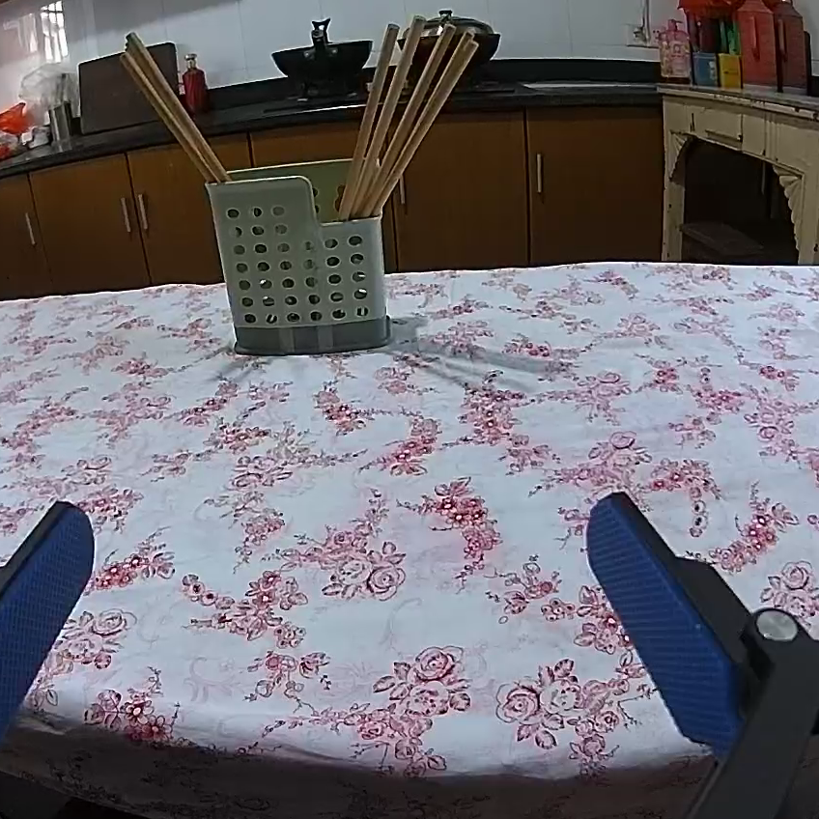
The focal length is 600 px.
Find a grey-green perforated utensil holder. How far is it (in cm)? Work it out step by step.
Position in the image: (302, 273)
Edges: (223, 267), (381, 251)
Span in the image = √((381 − 223)² + (267 − 251)²) = 159 px
Actual span ≈ 12.5 cm
Depth = focal length × actual span ÷ span in the image = 600 × 12.5 ÷ 159 = 47.2 cm
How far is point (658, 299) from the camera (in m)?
0.515
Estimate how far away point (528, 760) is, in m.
0.164
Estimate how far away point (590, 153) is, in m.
1.492
